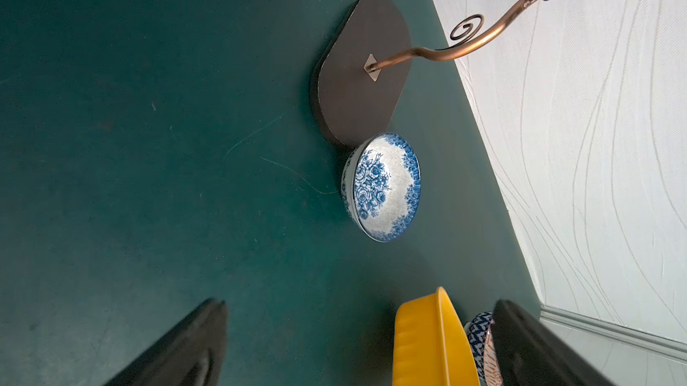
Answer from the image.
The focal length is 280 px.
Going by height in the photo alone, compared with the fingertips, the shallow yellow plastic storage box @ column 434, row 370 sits lower.
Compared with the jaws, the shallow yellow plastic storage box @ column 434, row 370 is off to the right.
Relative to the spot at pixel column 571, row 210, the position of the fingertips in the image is lower.
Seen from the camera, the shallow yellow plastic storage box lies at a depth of 10.3in.
